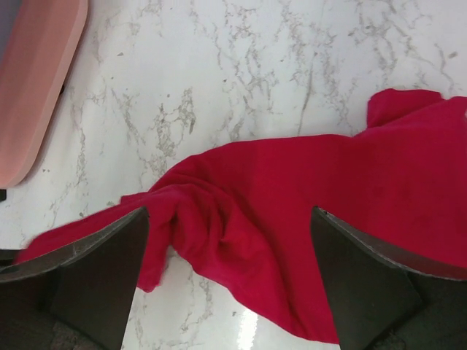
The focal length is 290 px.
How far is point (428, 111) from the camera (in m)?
0.232
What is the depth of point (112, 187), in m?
0.404
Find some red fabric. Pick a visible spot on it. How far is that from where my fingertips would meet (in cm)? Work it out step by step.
Where the fingertips would meet: pixel (228, 215), depth ≈ 14.9 cm
Red fabric: pixel (232, 207), depth ≈ 28.9 cm
Ahead = object depth − fingertip depth = 28.9 − 14.9 = 14.0 cm
Right of the fingertips ≈ 0.2 cm
Down from the fingertips ≈ 1.1 cm
Distance = √(ahead² + right² + down²) = √(14.0² + 0.2² + 1.1²) = 14.0 cm
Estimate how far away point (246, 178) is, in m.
0.309
